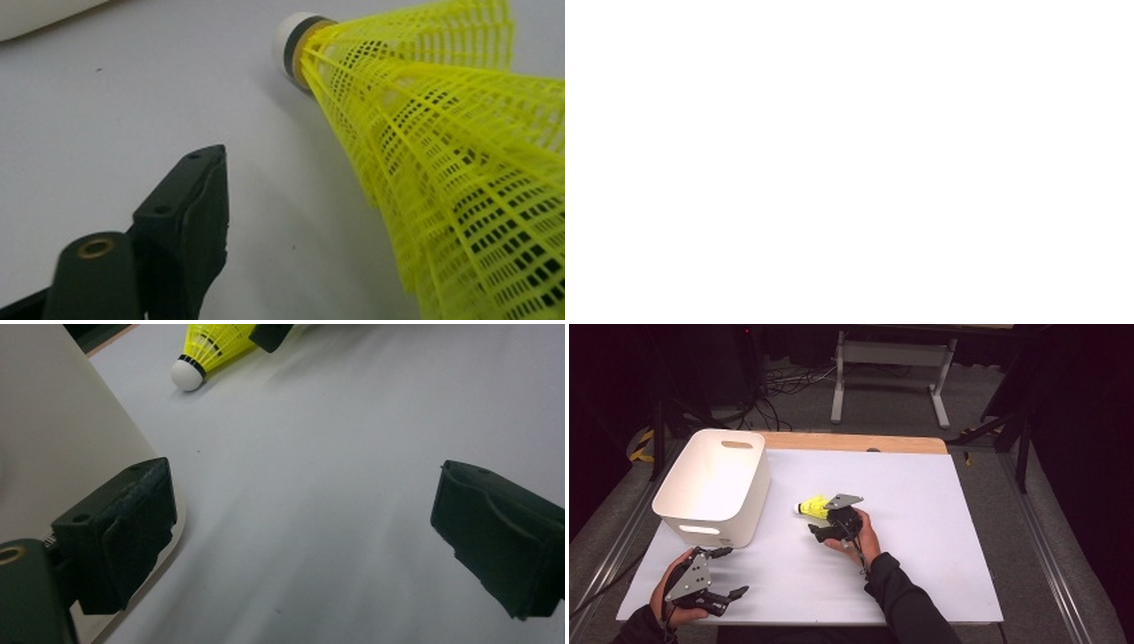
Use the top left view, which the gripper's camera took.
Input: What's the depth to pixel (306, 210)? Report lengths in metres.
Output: 0.12 m
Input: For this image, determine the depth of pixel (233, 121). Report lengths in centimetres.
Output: 15 cm
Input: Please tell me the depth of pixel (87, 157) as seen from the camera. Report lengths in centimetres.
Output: 14 cm
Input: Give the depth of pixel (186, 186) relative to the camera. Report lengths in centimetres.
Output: 8 cm
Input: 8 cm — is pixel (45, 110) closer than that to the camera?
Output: No
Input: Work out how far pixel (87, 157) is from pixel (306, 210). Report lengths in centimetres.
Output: 8 cm
